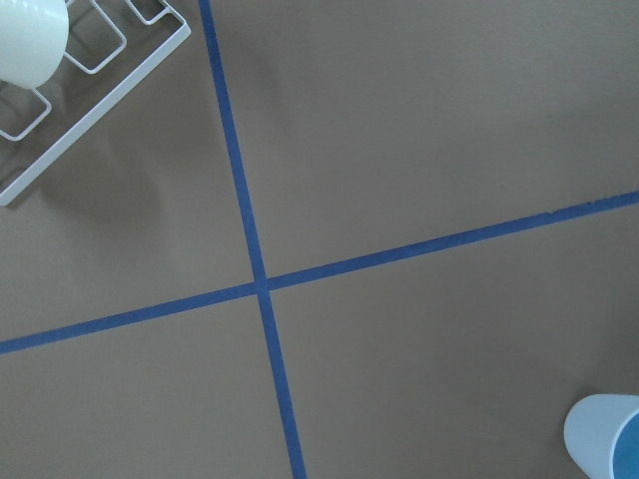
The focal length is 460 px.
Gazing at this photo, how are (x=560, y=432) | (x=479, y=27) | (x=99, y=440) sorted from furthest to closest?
(x=479, y=27)
(x=99, y=440)
(x=560, y=432)

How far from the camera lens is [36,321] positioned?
1.256 ft

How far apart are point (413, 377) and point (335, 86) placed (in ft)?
0.810

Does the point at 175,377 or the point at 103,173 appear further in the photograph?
the point at 103,173

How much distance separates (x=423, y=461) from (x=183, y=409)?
0.614 ft

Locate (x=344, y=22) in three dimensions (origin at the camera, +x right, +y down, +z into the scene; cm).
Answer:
(2.2, -19.2, 40.6)

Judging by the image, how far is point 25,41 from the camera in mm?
305

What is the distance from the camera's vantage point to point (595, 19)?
38.8 cm

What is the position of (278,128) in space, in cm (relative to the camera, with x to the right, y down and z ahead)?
(-3.6, -9.7, 39.4)

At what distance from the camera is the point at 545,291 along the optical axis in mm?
355

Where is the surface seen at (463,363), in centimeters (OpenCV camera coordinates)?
(10.9, 9.2, 35.1)

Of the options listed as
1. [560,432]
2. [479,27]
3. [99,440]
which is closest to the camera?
[560,432]

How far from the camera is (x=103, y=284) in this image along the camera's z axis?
0.384 meters

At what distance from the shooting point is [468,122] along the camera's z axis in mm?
382

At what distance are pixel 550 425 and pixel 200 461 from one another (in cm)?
26.3

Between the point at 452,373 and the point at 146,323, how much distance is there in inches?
9.62

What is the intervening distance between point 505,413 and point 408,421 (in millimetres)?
71

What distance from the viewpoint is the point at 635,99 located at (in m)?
0.374

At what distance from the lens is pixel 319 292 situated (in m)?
0.369

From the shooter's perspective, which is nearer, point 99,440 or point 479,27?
point 99,440

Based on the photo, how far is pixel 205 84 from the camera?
1.332 ft

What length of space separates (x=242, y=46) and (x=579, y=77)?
28.6 cm
